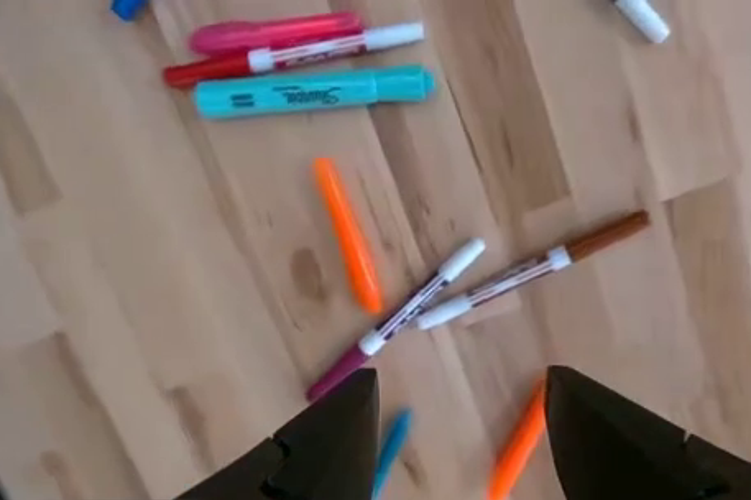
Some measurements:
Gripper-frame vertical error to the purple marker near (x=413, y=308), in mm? Move 57 mm down.
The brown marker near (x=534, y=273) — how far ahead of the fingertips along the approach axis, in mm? 187 mm or so.
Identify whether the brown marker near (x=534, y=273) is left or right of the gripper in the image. Right, that's it.
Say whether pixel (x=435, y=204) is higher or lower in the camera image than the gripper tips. In the camera image, pixel (x=435, y=204) appears higher than the gripper tips.
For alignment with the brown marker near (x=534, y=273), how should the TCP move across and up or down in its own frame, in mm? It's 56 mm right and 37 mm down.
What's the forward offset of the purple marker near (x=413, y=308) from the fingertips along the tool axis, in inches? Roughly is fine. About 7 in along the axis.
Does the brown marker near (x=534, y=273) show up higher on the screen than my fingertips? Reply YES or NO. YES.
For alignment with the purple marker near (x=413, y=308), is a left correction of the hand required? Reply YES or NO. YES.
